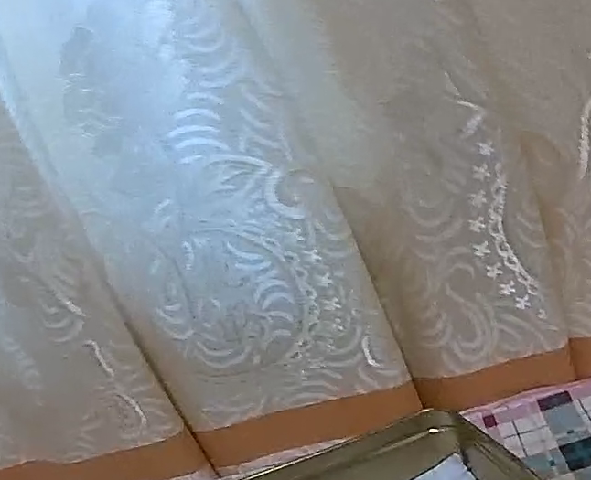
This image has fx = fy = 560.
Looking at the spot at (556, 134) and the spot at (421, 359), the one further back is the spot at (421, 359).
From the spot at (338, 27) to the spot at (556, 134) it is 130 mm.
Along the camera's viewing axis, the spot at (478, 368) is 324 mm out.
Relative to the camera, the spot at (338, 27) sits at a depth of 294 mm.
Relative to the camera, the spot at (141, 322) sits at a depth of 335 mm.
